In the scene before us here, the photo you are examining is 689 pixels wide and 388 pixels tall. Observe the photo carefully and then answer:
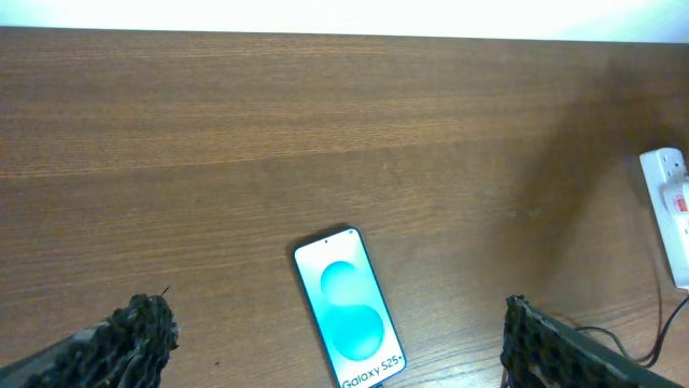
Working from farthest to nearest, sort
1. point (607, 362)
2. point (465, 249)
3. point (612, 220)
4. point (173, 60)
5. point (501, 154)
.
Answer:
1. point (612, 220)
2. point (501, 154)
3. point (465, 249)
4. point (173, 60)
5. point (607, 362)

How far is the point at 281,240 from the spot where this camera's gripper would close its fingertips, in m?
0.273

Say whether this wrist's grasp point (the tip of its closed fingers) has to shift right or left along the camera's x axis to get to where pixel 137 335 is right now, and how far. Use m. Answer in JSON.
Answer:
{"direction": "left", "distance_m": 0.046}

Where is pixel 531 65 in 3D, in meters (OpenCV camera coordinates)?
(0.274, -0.190, 0.511)

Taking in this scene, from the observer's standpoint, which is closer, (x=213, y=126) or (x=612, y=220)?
(x=213, y=126)

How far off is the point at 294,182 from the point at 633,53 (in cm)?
62.4

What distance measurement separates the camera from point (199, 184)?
0.348 m

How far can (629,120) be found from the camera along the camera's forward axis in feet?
1.808

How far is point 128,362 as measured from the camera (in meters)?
0.076

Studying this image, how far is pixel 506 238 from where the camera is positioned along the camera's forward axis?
1.443 feet

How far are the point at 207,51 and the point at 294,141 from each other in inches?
5.30

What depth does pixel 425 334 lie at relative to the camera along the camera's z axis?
0.385 meters

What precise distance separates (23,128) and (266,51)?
0.241m

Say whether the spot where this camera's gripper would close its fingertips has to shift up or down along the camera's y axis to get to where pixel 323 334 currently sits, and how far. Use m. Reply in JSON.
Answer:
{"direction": "down", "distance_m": 0.105}

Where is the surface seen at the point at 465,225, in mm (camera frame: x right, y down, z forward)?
(147, 38, 426)

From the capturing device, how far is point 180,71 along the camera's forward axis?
0.364 m

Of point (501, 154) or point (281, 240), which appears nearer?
point (281, 240)

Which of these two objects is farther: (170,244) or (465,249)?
(465,249)

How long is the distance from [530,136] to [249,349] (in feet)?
1.457

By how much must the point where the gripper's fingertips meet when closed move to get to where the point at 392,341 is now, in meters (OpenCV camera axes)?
(0.050, 0.119, 0.268)

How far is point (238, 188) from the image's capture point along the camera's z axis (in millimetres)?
358

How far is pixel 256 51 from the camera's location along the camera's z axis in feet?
1.285

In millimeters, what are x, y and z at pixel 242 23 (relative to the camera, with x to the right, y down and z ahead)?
(-111, -186, 378)

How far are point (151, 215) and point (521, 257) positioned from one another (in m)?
0.427

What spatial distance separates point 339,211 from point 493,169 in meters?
0.218

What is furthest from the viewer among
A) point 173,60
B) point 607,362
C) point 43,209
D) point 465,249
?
point 465,249

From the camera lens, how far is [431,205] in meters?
0.418
